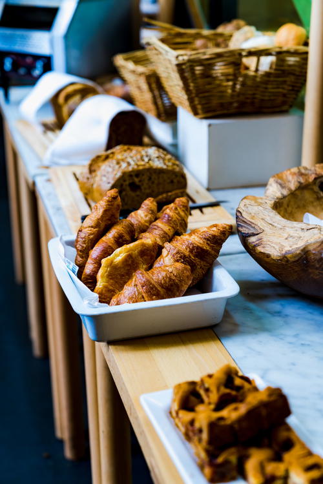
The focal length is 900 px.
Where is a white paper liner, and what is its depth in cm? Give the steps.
Location: (80, 286)
Edges: (59, 255), (200, 293)
Span in pixels = sqrt((200 - 59)^2 + (293 - 255)^2) = 146 px
True span: about 24.9 cm
Distance = focal length * true span / span in pixels = 900 * 24.9 / 146 = 153.5 cm
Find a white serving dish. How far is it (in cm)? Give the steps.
Location: (146, 310)
Edges: (66, 296), (223, 310)
Span in pixels = sqrt((223 - 66)^2 + (310 - 296)^2) = 158 px
True span: about 25.5 cm
Distance = focal length * true span / span in pixels = 900 * 25.5 / 158 = 145.3 cm
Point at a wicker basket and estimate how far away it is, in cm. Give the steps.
Location: (227, 75)
Edges: (155, 66), (302, 85)
Span in pixels = sqrt((302 - 155)^2 + (85 - 66)^2) = 148 px
True span: about 34.9 cm
Distance = focal length * true span / span in pixels = 900 * 34.9 / 148 = 212.2 cm
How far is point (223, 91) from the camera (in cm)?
209.8
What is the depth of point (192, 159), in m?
2.280
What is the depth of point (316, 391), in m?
1.349
